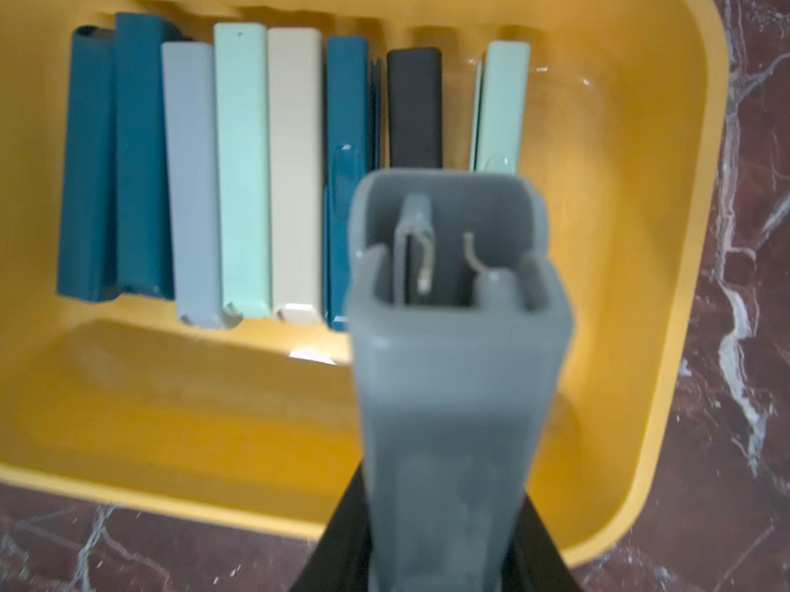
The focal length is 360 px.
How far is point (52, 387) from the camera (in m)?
0.221
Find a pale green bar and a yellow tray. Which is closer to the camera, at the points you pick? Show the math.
Pale green bar: at (240, 40), depth ≈ 17.9 cm
Yellow tray: at (96, 401), depth ≈ 22.7 cm
Depths: 17.9 < 22.7
Closer: pale green bar
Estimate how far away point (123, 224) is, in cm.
19.8
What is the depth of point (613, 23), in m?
0.157
